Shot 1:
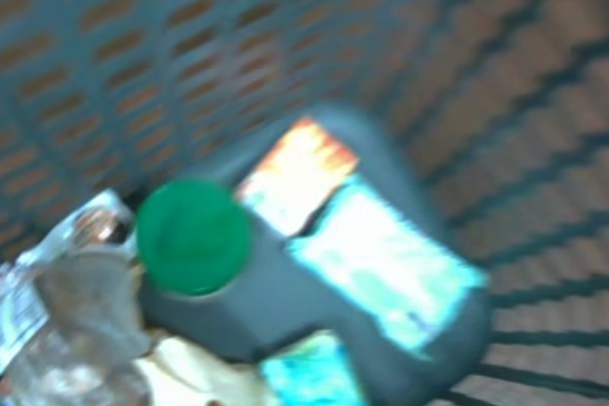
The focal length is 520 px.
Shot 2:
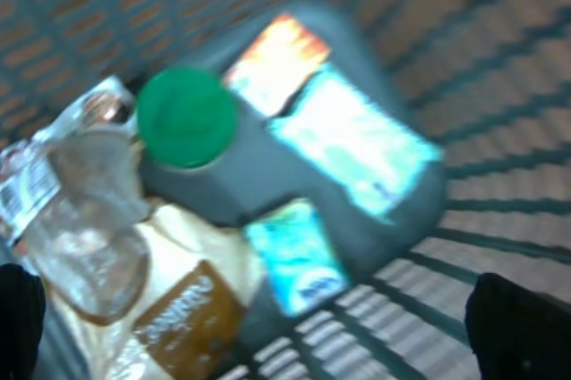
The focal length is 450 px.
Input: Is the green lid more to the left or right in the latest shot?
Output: left
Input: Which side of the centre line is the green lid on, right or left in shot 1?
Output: left
